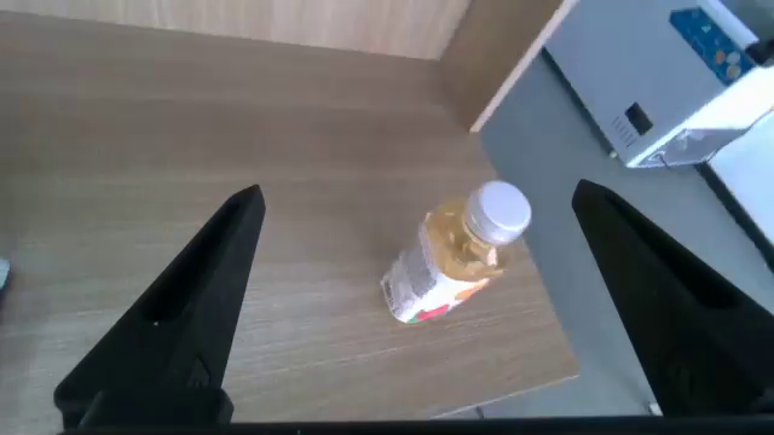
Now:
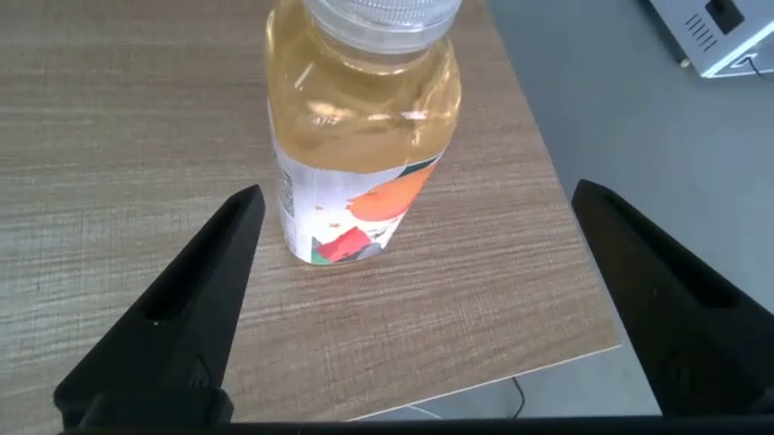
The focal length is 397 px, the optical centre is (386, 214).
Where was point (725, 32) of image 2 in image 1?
[640, 133]
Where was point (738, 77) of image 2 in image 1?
[653, 168]
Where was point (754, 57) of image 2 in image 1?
[663, 154]
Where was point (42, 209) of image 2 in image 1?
[243, 286]
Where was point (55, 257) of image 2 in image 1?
[254, 317]
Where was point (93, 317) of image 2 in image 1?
[280, 354]
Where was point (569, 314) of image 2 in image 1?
[545, 357]
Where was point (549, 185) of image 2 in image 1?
[530, 273]
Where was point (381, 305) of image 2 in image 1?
[438, 349]
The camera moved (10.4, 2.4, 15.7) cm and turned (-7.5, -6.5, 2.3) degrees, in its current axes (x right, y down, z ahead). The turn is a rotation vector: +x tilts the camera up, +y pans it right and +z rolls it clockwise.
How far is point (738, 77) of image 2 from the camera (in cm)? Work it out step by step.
Match in image 1: (653, 168)
Lens distortion: small
With the camera's turn undone = (653, 168) rotated by (7.5, 6.5, -2.3) degrees = (730, 94)
Parallax in y = 94 - 77 = 17 px
Pixels from centre = 94 - 214 = -120 px
Depth = (focal length · move down - pixels from centre · move ahead) / parallax = (397 · 2.4 - (-120) · 15.7) / 17 = (952.8 - (-1884)) / 17 = 2836.8 / 17 = 166.9 cm
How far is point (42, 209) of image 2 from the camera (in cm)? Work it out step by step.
Match in image 1: (243, 286)
Lens distortion: small
With the camera's turn undone = (243, 286) rotated by (7.5, 6.5, -2.3) degrees = (296, 236)
Parallax in x = 296 - 42 = 254 px
Pixels from centre = 296 - 386 = -90 px
Depth = (focal length · move right - pixels from centre · move ahead) / parallax = (397 · 10.4 - (-90) · 15.7) / 254 = (4128.8 - (-1413)) / 254 = 5541.8 / 254 = 21.8 cm
